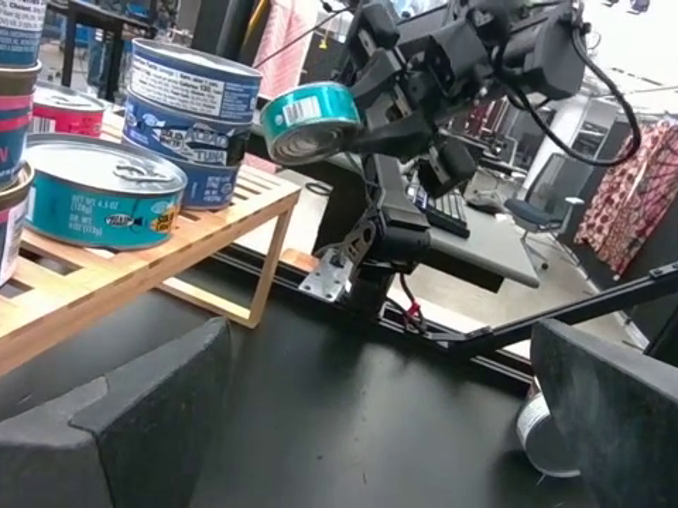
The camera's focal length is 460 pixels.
1. What's the distance between the spot at pixel (69, 359) and the spot at pixel (554, 205)?
(a) 3220 mm
(b) 4991 mm
(c) 2077 mm
(d) 1340 mm
(b) 4991 mm
2. Which is nearer to the camera, would you say: the spot at pixel (554, 205) or the spot at pixel (270, 311)?
(a) the spot at pixel (270, 311)
(b) the spot at pixel (554, 205)
(a) the spot at pixel (270, 311)
3. Nearer to camera: the spot at pixel (404, 387), or the spot at pixel (134, 206)?
(a) the spot at pixel (134, 206)
(b) the spot at pixel (404, 387)
(a) the spot at pixel (134, 206)
4. Next: the spot at pixel (69, 359) or the spot at pixel (250, 99), which is closer to the camera?
(a) the spot at pixel (69, 359)
(b) the spot at pixel (250, 99)
(b) the spot at pixel (250, 99)
5. Based on this photo, what's the distance between the spot at pixel (250, 99) and the spot at pixel (134, 206)?
(a) 123 mm
(b) 217 mm
(a) 123 mm
